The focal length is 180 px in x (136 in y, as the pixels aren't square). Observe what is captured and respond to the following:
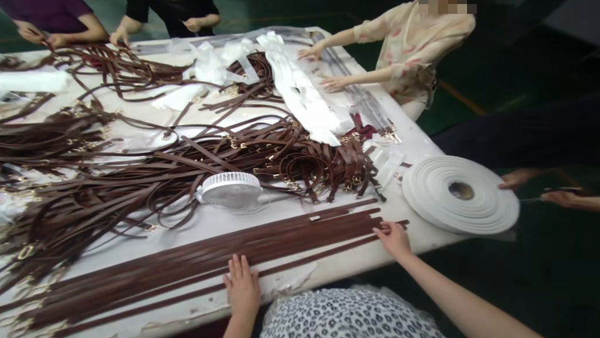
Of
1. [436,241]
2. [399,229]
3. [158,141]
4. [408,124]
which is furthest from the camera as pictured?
[408,124]

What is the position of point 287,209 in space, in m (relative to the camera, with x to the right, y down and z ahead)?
(-0.044, 0.195, 0.645)

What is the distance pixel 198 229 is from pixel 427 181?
33.20 inches

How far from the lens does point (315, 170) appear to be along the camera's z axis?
718mm

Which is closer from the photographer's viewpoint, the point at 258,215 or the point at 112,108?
the point at 258,215

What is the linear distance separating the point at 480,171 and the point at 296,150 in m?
0.751

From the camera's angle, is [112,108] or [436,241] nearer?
[436,241]

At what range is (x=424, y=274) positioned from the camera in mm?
375

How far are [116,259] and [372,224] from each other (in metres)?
0.807

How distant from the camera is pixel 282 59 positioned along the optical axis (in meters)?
1.080

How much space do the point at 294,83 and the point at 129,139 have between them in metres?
0.866

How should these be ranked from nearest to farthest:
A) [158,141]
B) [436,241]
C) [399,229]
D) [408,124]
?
[399,229] → [436,241] → [158,141] → [408,124]

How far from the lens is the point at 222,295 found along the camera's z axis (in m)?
0.504

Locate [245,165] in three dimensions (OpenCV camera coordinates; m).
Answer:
(-0.201, -0.016, 0.667)

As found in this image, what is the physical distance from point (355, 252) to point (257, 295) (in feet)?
1.001

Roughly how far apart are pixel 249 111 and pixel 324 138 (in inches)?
16.79

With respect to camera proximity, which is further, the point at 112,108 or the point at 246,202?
the point at 112,108

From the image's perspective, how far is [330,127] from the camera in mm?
812

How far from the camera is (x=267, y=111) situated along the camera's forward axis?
0.902 meters

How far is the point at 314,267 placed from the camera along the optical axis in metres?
0.535

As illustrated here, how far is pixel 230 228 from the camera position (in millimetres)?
622

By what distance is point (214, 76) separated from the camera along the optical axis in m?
0.969

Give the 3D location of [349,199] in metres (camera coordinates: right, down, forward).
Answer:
(0.185, 0.151, 0.680)
